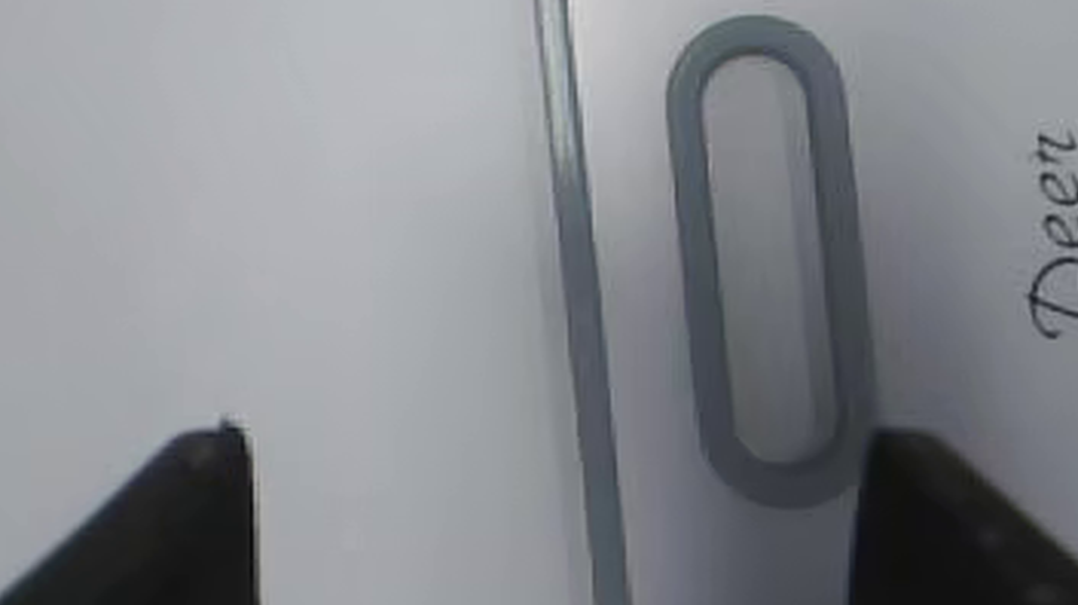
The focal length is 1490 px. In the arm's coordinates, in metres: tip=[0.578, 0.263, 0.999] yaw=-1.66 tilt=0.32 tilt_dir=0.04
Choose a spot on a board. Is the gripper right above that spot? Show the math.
Board: pixel (902, 160)
Where the gripper would land: (582, 245)
Offset right in the picture ≈ 0.073 m
Offset up in the picture ≈ 0.021 m
Picture right, in the arm's axes = (cos(yaw), sin(yaw)) = (cos(-1.66), sin(-1.66)) = (-0.089, -0.996)
Picture up, in the arm's axes = (-sin(yaw), cos(yaw)) = (0.996, -0.089)
Move = offset right × picture right + offset up × picture up = 0.073 × (-0.089, -0.996) + 0.021 × (0.996, -0.089) = (0.014, -0.075) m
Target = tip + move = (0.578, 0.263) + (0.014, -0.075) = (0.592, 0.188) m
Distance to move = √(0.014² + (-0.075)²) = 0.076 m
Lined up (within 0.02 m)? 0.076 ≥ 0.02, so no
